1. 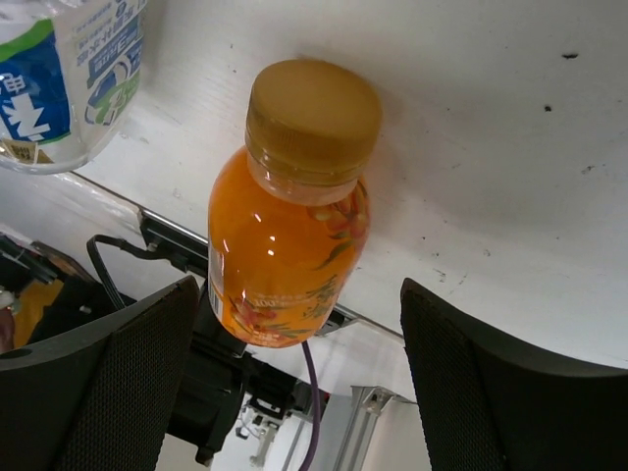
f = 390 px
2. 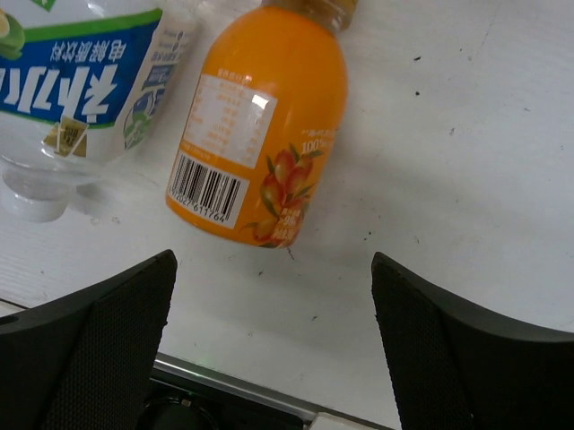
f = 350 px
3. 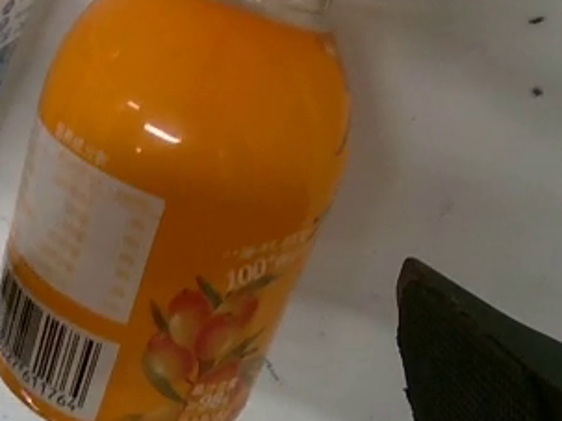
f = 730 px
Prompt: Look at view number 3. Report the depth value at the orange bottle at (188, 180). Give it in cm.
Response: 12.3 cm

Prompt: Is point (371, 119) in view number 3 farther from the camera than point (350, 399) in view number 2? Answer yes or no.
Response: no

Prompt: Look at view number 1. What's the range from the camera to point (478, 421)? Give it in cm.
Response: 7.6 cm

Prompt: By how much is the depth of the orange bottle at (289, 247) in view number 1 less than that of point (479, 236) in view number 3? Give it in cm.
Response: 6.2 cm

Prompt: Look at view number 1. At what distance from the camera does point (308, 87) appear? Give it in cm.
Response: 11.3 cm

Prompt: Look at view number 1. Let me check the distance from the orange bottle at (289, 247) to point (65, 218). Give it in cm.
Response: 41.3 cm

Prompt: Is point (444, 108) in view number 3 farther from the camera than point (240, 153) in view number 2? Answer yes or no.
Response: yes

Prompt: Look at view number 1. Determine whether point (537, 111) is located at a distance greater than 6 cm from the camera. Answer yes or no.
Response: yes

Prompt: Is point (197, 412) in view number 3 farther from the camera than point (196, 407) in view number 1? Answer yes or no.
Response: no

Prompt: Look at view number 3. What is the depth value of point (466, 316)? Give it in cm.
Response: 11.1 cm

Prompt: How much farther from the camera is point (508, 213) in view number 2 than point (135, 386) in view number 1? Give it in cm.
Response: 10.2 cm

